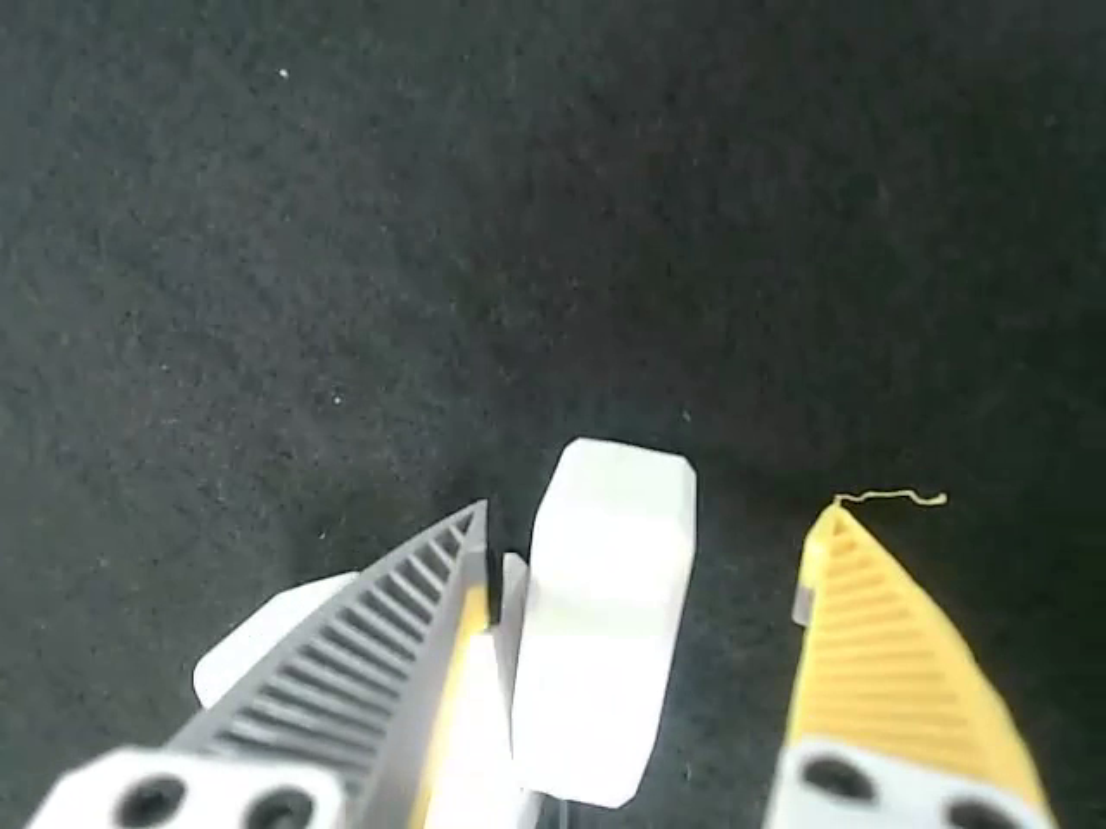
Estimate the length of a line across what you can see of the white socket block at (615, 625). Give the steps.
True size ≈ 2.0 cm
Edge pixels: (526, 608), (674, 637)
Apparent size = sqrt((674 - 526)^2 + (637 - 608)^2) = 151 px
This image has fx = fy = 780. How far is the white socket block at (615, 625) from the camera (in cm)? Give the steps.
Distance from the camera = focal length * true size / apparent size = 780 * 2.0 / 151 = 10.3 cm
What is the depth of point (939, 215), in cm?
11.8
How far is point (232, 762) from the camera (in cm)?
7.5
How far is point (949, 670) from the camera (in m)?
0.09
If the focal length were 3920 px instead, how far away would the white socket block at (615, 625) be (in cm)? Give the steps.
Distance from the camera = focal length * true size / apparent size = 3920 * 2.0 / 151 = 51.9 cm
